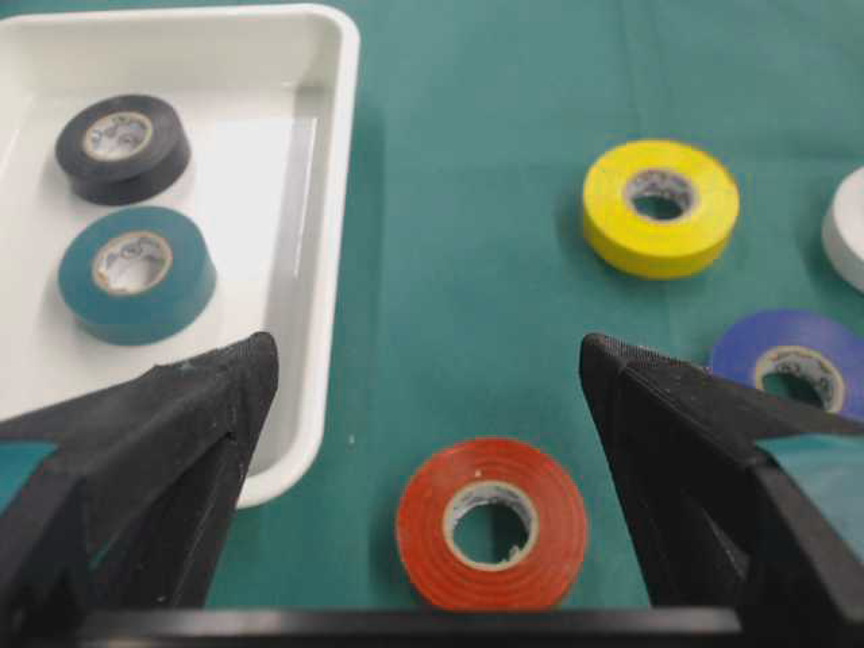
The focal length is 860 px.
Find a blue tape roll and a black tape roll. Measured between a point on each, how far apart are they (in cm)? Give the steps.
Blue tape roll: pixel (137, 273), depth: about 43.0 cm
Black tape roll: pixel (124, 147), depth: about 46.9 cm
Gap in the image plane: about 7.3 cm
Depth gap = 46.9 - 43.0 = 3.9 cm
Distance = sqrt(gap in the image plane^2 + depth gap^2) = sqrt(7.3^2 + 3.9^2) = 8.3 cm
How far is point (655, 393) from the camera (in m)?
0.125
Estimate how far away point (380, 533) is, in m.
0.356
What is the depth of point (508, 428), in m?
0.379
